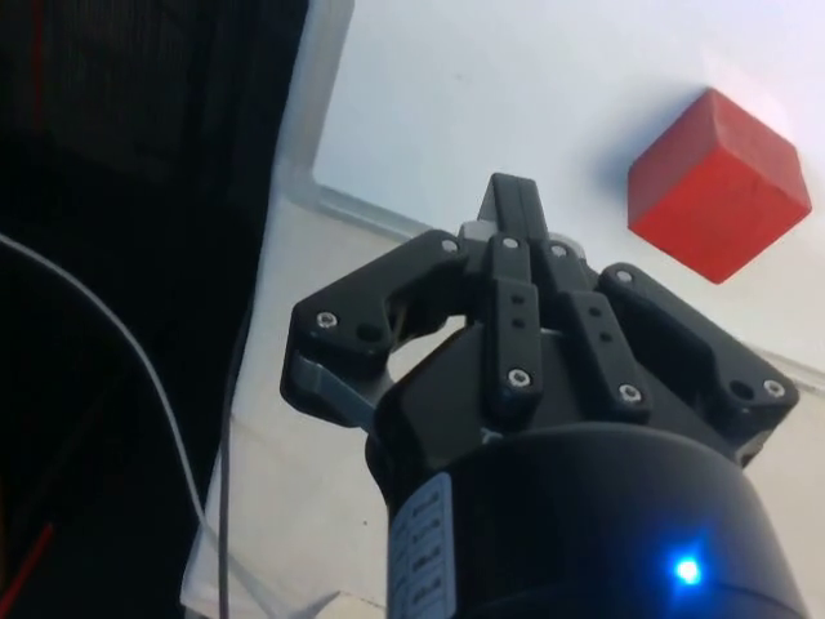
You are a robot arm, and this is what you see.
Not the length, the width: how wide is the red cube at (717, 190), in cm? 7.1 cm
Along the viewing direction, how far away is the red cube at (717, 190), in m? 0.304 m
